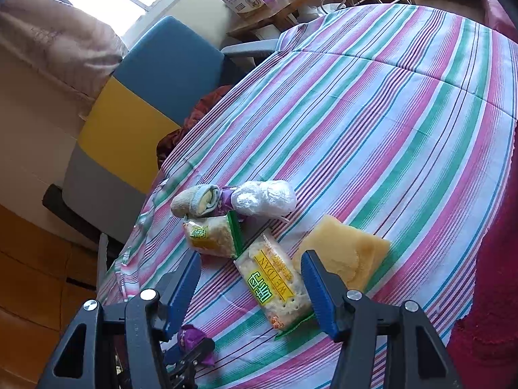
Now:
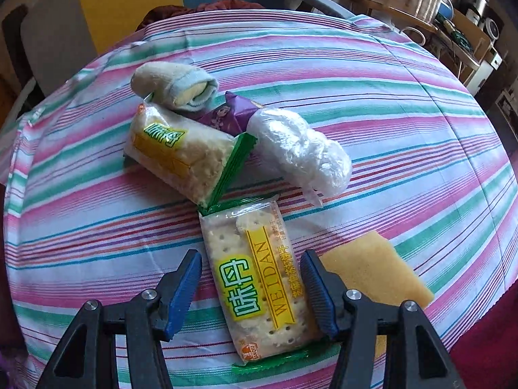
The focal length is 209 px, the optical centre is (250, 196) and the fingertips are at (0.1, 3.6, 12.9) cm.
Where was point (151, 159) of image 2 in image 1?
[202, 248]
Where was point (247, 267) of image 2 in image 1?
[259, 275]
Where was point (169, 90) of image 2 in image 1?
[192, 209]
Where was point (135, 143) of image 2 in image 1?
[192, 244]
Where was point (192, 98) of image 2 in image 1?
[208, 204]
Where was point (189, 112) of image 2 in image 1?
[211, 212]
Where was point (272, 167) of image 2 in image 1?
[255, 217]
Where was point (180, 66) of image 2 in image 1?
[189, 191]
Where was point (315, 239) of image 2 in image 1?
[299, 241]
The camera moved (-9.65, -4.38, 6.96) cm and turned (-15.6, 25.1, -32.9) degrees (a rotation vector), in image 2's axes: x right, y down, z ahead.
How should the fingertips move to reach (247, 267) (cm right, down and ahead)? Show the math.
Match in image 1: (259, 275)
Lens distortion: small
Corrected for the turn = (259, 275) rotated by (15.6, -25.1, 32.9) degrees = (138, 187)
Disparity in x = 138 - 247 = -109 px
Pixels from centre = 138 - 250 = -112 px
Depth = (focal length * move right - pixels from centre * move ahead) / disparity = (209 * (-9.65) - (-112) * 6.96) / (-109) = (-2016.85 - (-779.52)) / (-109) = -1237.33 / (-109) = 11.4 cm
Right of the camera = (x - centre x) * depth / focal length = (247 - 250) * 11.4 / 209 = -0.2 cm
Down from the camera = (y - centre y) * depth / focal length = (267 - 196) * 11.4 / 209 = 3.9 cm
Offset = (right, down, depth) - fingertips = (-0.2, 3.9, 11.4) - (0.1, 3.6, 12.9) = (-0.3, 0.3, -1.5) cm
Would the fingertips close on that exact spot? yes
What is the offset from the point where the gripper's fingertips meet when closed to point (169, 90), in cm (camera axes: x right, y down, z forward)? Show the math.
Match in image 1: (192, 209)
Lens distortion: too large to triangulate
Depth ~ 14.0 cm
Right of the camera ~ -6.3 cm
Down from the camera ~ -8.3 cm
Offset = (right, down, depth) - fingertips = (-6.3, -8.3, 14.0) - (0.1, 3.6, 12.9) = (-6.4, -11.9, 1.1) cm
Would the fingertips close on that exact spot? no
